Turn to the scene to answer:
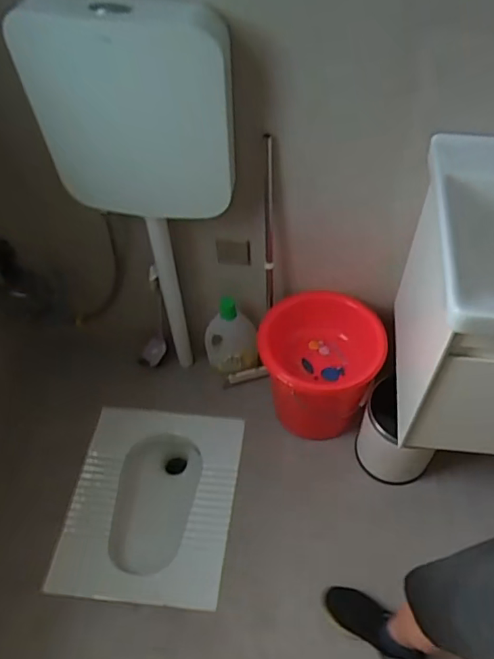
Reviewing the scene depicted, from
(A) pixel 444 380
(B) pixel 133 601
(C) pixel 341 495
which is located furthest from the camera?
(C) pixel 341 495

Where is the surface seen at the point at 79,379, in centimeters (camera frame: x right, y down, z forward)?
(-52.2, 16.1, 168.7)

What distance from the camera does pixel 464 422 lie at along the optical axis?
3.814 ft

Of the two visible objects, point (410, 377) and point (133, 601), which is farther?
point (410, 377)

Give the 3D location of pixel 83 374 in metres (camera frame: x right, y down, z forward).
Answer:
(-0.510, 0.147, 1.687)

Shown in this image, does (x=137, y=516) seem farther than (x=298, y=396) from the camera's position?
Yes

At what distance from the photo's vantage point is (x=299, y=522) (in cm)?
147.4

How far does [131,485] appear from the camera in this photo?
1.62m

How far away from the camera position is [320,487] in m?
1.52

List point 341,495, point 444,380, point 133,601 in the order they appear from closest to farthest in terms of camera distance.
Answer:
point 444,380, point 133,601, point 341,495

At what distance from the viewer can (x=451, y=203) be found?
105.0 cm

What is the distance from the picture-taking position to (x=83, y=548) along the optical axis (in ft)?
4.71

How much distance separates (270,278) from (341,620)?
2.946 feet

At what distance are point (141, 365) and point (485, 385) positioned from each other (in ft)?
3.52

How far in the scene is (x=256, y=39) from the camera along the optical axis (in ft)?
3.40

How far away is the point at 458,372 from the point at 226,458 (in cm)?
77.4

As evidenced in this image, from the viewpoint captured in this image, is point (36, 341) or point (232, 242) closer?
point (232, 242)

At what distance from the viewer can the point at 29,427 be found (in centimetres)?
163.7

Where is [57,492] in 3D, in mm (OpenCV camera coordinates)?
(-568, 494, 1596)

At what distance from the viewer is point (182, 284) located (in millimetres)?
1550

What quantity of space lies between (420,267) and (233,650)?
3.652 feet

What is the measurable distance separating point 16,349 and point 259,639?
106.2 centimetres

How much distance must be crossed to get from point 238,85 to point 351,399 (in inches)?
32.21
